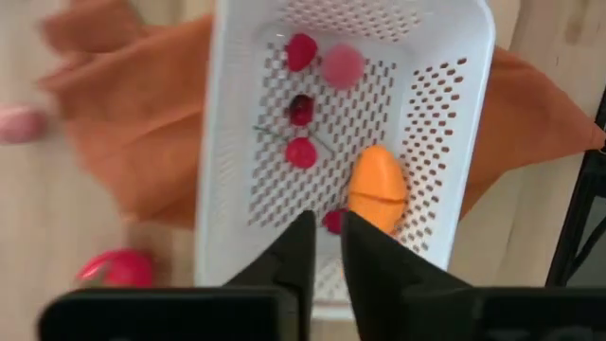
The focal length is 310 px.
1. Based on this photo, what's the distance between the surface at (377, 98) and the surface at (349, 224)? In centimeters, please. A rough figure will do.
18 centimeters
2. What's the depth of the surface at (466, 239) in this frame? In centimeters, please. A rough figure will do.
29 centimeters
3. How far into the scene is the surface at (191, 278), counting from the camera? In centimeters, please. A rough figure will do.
28 centimeters
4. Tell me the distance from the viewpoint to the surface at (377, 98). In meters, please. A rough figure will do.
0.25 meters
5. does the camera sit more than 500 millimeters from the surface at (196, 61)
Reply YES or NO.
NO
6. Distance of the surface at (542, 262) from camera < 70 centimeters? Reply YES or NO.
YES
